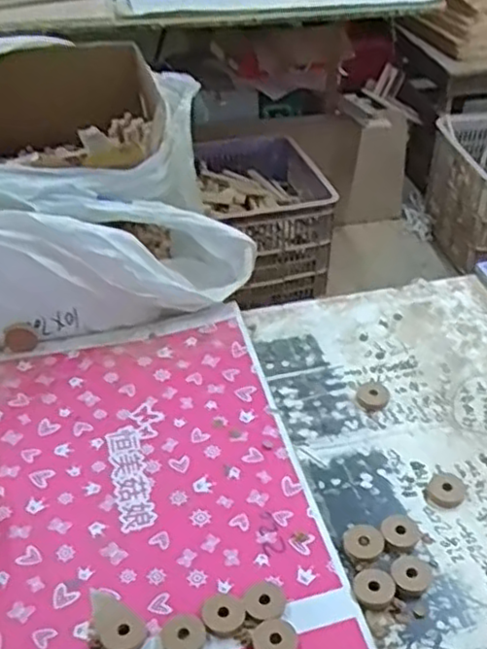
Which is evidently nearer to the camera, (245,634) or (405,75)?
(245,634)

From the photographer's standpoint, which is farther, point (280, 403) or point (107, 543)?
point (280, 403)

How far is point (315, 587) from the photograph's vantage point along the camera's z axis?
1.781ft

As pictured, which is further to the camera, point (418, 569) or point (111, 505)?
point (111, 505)

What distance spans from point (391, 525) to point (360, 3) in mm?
1366

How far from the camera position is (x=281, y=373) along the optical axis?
0.753 meters

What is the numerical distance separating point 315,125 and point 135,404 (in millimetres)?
1502

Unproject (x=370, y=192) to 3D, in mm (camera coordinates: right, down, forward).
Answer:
(382, -380, 2119)

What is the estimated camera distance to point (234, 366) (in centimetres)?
75.7

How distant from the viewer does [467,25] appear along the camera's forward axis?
2046 millimetres

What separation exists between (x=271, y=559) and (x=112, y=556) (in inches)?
5.44

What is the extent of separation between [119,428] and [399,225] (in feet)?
5.437

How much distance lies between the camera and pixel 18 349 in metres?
0.777

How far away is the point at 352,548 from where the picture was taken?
571mm

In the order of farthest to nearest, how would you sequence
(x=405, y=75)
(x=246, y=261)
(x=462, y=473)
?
(x=405, y=75) > (x=246, y=261) > (x=462, y=473)

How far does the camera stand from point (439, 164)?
81.66 inches

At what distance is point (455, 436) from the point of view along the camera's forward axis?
680 mm

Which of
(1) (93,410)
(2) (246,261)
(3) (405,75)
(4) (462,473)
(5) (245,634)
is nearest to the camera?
(5) (245,634)

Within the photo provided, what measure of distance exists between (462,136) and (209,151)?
749 mm

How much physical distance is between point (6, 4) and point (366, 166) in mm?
985

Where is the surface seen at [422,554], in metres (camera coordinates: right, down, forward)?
(0.158, 0.202, 0.571)

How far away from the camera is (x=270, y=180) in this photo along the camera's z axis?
1.957 metres

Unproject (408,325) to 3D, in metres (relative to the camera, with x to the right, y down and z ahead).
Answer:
(0.197, 0.004, 0.813)
